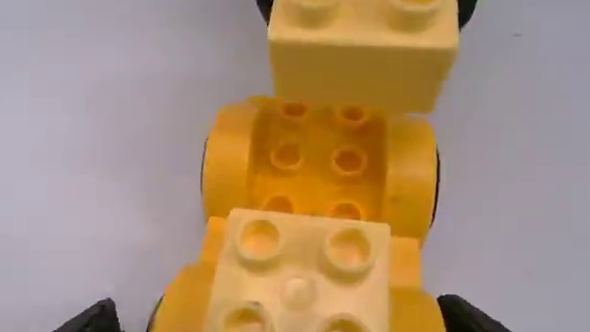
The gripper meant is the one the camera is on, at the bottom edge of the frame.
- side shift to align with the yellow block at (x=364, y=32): Right 1.5 cm.
